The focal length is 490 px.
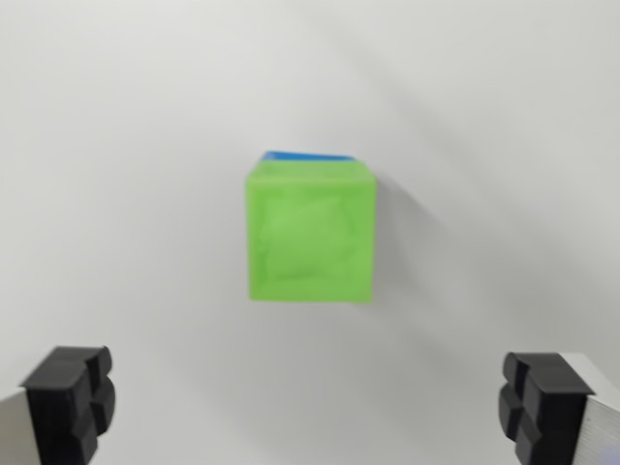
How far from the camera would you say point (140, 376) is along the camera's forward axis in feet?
1.090

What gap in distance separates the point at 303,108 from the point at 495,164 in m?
0.120

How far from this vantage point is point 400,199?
0.987 ft

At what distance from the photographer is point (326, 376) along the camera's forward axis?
1.094 feet

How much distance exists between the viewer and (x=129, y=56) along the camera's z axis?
0.914 ft

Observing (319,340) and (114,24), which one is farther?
(319,340)

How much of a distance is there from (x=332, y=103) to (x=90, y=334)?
21.6 cm

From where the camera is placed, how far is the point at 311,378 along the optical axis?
1.095ft

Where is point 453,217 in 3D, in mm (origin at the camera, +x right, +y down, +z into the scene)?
(84, -10, 305)

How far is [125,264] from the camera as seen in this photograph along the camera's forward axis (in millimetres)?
311

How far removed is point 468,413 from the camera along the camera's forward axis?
34.1 centimetres

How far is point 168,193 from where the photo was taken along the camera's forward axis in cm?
29.9

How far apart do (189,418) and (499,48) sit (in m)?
0.307

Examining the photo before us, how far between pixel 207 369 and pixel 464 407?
178 mm

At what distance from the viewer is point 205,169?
0.296 metres

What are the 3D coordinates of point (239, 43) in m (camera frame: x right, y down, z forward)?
(-0.044, -0.107, 0.277)

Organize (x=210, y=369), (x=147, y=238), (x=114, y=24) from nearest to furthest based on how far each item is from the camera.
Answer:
1. (x=114, y=24)
2. (x=147, y=238)
3. (x=210, y=369)

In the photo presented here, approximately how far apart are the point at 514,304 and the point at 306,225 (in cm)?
18.3

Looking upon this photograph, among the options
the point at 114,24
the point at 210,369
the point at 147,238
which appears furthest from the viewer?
the point at 210,369

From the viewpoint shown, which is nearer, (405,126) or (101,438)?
(405,126)

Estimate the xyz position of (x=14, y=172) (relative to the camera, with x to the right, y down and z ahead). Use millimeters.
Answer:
(-181, -37, 295)

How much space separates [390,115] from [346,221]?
0.109m

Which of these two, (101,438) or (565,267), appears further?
(101,438)
